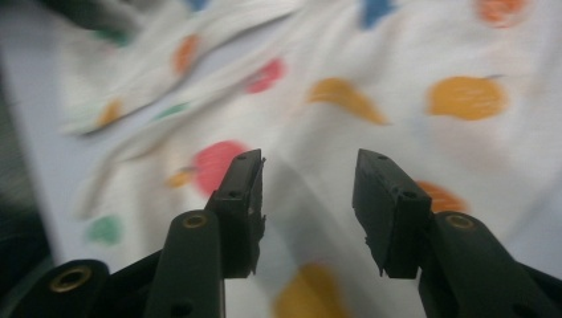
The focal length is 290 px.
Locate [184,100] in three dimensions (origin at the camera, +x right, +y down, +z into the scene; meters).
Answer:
(-0.054, -0.033, 0.163)

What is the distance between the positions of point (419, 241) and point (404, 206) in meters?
0.010

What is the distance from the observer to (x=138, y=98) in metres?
0.168

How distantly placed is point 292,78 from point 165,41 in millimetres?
86

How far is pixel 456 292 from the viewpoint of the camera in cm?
5.0

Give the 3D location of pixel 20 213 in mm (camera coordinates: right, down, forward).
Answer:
(-230, 49, 254)

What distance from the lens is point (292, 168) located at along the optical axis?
128 millimetres

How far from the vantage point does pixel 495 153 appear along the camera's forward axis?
5.09 inches

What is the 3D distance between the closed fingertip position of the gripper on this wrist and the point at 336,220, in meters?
0.023

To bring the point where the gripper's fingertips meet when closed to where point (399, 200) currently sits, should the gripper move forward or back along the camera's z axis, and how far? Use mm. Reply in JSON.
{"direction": "back", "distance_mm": 43}

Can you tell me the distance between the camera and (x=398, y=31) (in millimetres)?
161

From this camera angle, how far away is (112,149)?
15.8cm

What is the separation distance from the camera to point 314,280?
12.0cm

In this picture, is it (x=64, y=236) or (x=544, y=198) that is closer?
(x=544, y=198)

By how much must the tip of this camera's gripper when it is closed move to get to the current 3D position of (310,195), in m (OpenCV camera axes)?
(0.004, 0.009, 0.011)

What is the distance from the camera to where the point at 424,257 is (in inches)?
2.69

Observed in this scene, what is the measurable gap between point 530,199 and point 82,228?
0.675ft

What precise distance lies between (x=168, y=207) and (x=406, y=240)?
11.1 centimetres

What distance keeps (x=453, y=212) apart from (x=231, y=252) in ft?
0.183

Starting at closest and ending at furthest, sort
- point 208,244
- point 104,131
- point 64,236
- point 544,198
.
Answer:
point 208,244
point 544,198
point 64,236
point 104,131

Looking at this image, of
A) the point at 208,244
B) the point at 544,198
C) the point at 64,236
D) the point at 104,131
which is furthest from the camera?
the point at 104,131

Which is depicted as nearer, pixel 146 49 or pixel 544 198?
pixel 544 198

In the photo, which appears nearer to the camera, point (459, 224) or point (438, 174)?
point (459, 224)

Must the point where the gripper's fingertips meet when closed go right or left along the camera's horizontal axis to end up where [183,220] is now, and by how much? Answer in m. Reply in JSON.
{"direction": "left", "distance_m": 0.032}

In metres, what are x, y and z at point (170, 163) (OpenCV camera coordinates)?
(-0.057, 0.003, 0.149)

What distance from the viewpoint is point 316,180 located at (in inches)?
4.80

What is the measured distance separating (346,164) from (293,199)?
0.088 feet
